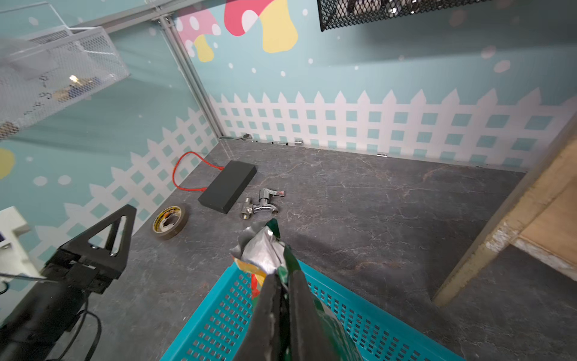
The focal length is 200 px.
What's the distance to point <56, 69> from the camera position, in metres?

I'd say 0.338 m.

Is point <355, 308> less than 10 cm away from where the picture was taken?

no

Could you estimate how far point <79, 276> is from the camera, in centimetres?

24.1 cm or so.

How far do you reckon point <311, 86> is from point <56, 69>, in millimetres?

513 mm

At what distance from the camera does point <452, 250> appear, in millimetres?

Estimated at 367 mm.

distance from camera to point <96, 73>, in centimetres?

Maybe 39.2 cm.

